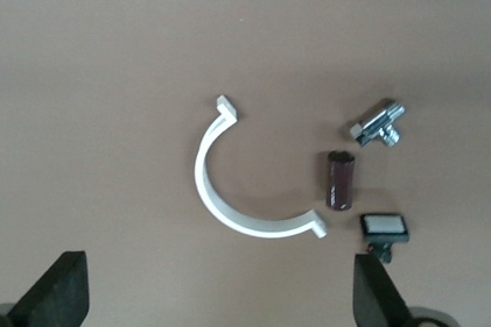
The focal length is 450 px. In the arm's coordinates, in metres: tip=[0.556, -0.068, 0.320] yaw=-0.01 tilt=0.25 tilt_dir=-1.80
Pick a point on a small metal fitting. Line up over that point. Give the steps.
Small metal fitting: pixel (376, 126)
Spot straight below the gripper: (254, 66)
Offset right in the image ≈ 0.127 m
Offset up in the image ≈ -0.061 m
Image right, in the arm's axes = (cos(yaw), sin(yaw)) = (cos(-0.01), sin(-0.01)) = (1.000, -0.010)
Image up, in the arm's axes = (-sin(yaw), cos(yaw)) = (0.010, 1.000)
Move = offset right · image right + offset up · image up = 0.127 · (1.000, -0.010) + (-0.061) · (0.010, 1.000) = (0.126, -0.062) m
Target = tip + move = (0.556, -0.068) + (0.126, -0.062) = (0.682, -0.130) m
Length of the move = √(0.126² + (-0.062)²) = 0.140 m
Lined up before the move (within 0.02 m)? 0.140 ≥ 0.02, so no
